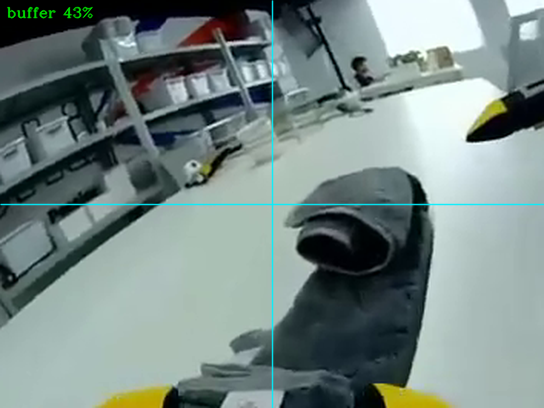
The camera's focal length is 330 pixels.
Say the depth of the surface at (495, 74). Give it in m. 4.10 m
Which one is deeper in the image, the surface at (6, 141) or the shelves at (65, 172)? the shelves at (65, 172)
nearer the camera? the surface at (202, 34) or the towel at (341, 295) the towel at (341, 295)
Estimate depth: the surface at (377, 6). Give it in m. 4.72 m
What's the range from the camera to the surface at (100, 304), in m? 0.47 m
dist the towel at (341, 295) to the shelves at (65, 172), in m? 2.81 m
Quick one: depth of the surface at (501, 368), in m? 0.13 m
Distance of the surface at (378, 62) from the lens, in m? 5.15 m
